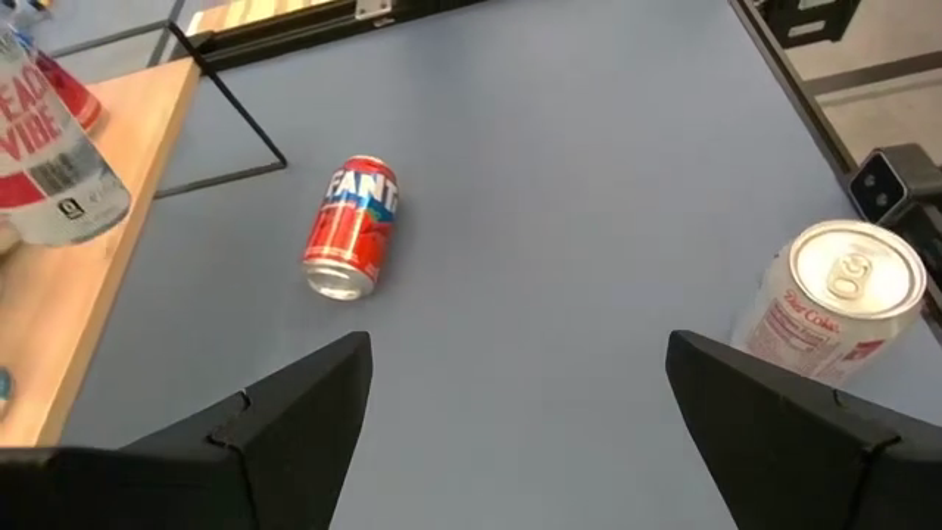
To approach the Diet Coke can near 839,301 from the side away from the red can near 345,252, do I come in from the right or left, in the camera view? right
A person faces the camera. To push the red can near 345,252 toward the Diet Coke can near 839,301, which way should they slide it, their left or right? left
